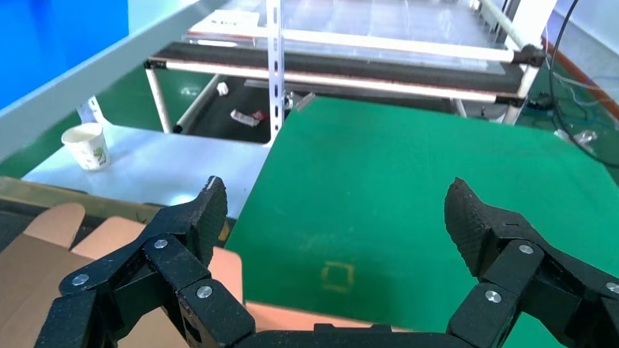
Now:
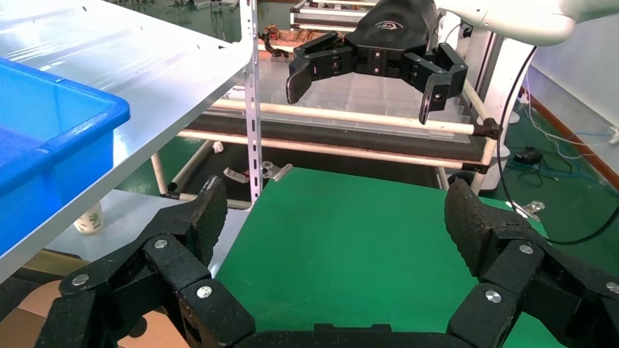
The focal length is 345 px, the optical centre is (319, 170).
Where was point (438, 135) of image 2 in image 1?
[470, 65]
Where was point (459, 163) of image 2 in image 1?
[493, 96]
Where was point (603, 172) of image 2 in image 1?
out of view
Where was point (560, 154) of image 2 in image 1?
[575, 100]
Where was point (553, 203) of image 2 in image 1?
hidden
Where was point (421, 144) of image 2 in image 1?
[451, 75]
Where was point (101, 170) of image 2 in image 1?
[114, 34]
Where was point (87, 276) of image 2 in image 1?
on the gripper
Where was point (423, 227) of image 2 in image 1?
[469, 156]
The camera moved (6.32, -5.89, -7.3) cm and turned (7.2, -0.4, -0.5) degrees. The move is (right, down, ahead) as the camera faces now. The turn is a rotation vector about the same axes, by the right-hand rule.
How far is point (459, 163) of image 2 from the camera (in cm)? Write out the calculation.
Match in image 1: (493, 96)
Lens distortion: small
Corrected for the turn = (493, 96) rotated by (-7.2, 0.4, 0.5) degrees = (493, 142)
Shift in x = 493 - 459 = 34 px
Pixels from centre = 493 - 319 = 174 px
Depth = (focal length * move right - pixels from centre * move ahead) / shift = (345 * 6.32 - 174 * (-7.3)) / 34 = (2180.4 - (-1270.2)) / 34 = 3450.6 / 34 = 101.5 cm
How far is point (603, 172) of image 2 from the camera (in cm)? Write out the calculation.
Match in image 1: out of view, so can't triangulate
Estimated depth ≈ 249.7 cm
